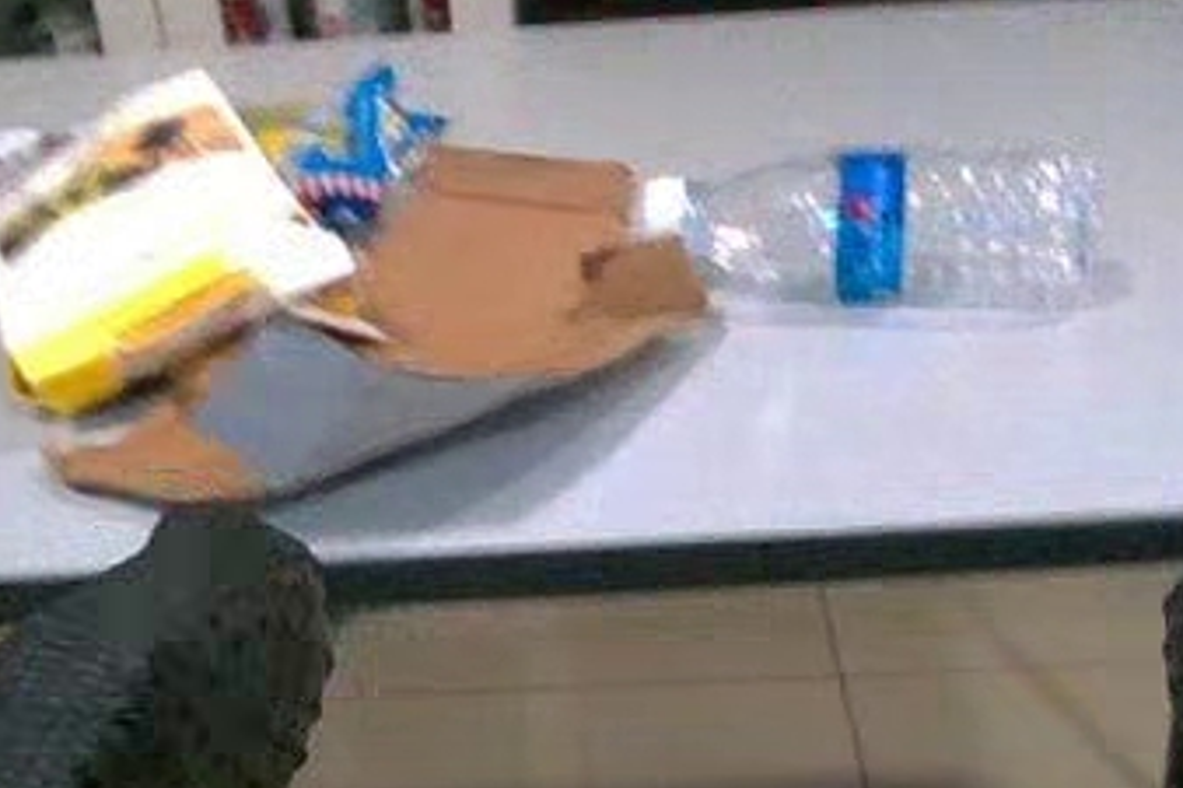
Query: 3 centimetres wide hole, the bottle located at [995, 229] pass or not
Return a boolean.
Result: False
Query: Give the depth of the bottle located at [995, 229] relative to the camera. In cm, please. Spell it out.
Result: Forty-six centimetres
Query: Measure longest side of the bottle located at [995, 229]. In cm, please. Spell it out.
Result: Fourteen centimetres
